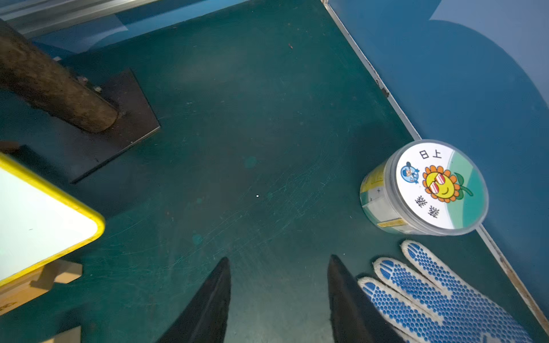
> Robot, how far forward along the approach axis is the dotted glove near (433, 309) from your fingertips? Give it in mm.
64 mm
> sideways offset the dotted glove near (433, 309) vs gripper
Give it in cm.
17.2 cm right
